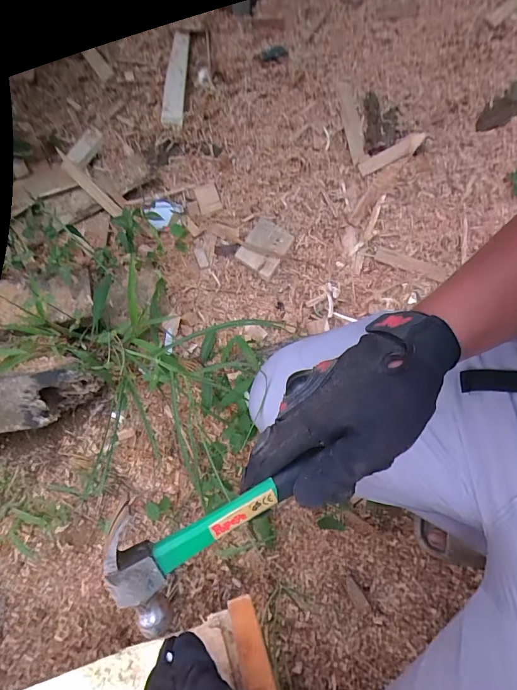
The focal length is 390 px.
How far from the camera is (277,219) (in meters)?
0.857

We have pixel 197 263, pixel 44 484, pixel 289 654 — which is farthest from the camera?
pixel 197 263

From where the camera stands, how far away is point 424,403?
249 millimetres

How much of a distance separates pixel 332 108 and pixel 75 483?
37.89 inches

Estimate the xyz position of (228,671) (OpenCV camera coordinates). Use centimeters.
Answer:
(-2.3, 24.8, 29.7)

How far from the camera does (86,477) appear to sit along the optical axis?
2.296 feet

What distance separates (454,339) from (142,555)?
0.250 m

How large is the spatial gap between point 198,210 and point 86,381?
1.503 ft

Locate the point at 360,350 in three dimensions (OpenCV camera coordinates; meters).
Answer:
(0.071, 0.004, 0.273)

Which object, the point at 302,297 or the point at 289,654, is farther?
the point at 302,297

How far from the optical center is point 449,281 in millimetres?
303

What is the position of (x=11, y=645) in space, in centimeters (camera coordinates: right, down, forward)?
(-39.0, 47.3, 61.5)

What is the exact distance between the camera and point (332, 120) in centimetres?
90.1

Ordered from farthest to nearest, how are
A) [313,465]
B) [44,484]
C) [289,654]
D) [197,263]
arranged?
[197,263] > [44,484] > [289,654] > [313,465]

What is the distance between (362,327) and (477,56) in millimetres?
791

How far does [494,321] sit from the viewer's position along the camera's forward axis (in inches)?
11.09

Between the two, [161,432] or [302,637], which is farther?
[161,432]

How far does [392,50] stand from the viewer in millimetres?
923

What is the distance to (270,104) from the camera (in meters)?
0.922

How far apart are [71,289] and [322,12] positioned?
1.060 m

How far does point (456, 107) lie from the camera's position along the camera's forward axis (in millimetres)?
906

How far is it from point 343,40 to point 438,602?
122.0 cm

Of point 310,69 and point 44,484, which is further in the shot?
point 310,69
